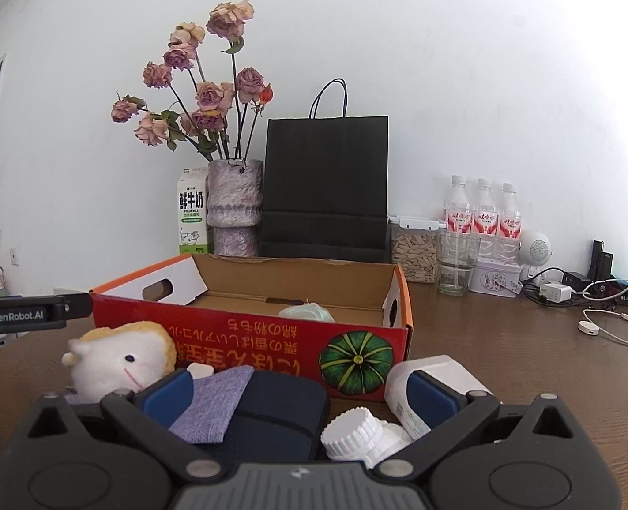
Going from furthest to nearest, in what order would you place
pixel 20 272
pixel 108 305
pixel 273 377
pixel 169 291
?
pixel 20 272 > pixel 169 291 > pixel 108 305 > pixel 273 377

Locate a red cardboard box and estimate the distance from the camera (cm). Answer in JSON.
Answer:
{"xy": [257, 333], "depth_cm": 26.1}

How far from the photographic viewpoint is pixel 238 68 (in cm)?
74.1

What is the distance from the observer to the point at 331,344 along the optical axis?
25.0 centimetres

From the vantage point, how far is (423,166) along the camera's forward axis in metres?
0.694

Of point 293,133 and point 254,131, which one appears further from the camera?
point 254,131

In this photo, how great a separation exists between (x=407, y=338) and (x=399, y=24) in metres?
0.761

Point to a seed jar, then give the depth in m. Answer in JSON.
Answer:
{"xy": [414, 254], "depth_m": 0.629}

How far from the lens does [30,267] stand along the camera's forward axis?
1.069 meters

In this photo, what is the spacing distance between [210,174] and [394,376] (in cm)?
60.6

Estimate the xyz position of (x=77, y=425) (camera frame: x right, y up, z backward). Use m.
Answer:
(-0.058, -0.040, -0.056)

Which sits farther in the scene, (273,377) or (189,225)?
(189,225)

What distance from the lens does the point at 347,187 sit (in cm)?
63.3

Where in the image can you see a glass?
(457, 263)

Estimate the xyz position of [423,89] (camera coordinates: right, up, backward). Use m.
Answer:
(0.250, 0.388, -0.660)

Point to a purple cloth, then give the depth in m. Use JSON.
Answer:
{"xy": [217, 410], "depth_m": 0.176}

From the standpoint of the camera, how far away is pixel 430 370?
0.231 m

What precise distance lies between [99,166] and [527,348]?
1.194 m

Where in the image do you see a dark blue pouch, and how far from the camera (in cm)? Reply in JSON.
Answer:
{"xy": [274, 413], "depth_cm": 19.4}

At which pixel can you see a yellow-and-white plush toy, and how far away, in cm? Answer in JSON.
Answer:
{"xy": [120, 360], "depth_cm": 18.0}

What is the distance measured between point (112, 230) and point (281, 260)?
2.425 ft

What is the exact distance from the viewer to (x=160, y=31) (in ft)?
2.507

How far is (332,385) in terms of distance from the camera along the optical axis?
0.845 ft
